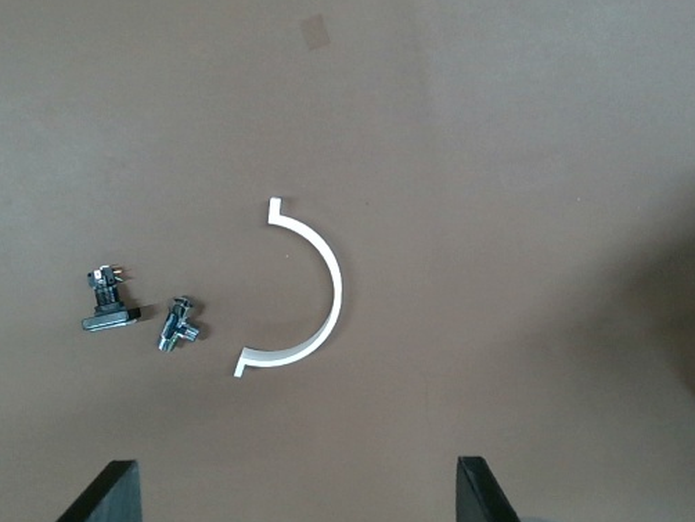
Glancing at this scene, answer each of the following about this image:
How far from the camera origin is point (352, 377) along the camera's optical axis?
0.584m

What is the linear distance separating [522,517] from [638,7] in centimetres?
55.3

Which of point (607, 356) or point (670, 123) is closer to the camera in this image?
point (670, 123)

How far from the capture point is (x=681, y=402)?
0.593m

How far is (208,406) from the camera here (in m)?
0.589

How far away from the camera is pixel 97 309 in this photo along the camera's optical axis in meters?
0.561

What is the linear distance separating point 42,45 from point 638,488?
79.5 cm

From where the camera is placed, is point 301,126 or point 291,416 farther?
point 291,416

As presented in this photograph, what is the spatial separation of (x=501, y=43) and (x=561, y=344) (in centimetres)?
31.6

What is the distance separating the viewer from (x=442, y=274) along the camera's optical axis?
565 millimetres

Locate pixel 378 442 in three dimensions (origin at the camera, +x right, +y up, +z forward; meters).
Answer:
(0.035, -0.203, 0.598)

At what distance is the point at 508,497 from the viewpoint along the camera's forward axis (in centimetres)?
61.2

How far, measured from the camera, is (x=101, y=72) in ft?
1.721

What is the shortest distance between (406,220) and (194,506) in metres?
0.406

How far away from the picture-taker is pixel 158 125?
53.4 centimetres

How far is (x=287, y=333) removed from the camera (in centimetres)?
57.5

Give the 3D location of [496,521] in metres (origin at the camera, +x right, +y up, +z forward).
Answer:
(0.032, -0.056, 0.115)

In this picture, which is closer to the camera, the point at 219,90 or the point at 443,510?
the point at 219,90

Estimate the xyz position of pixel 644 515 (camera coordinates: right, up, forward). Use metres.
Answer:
(0.343, -0.294, 0.618)

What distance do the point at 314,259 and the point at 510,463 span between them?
32.0cm

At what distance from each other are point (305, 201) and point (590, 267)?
0.306 meters
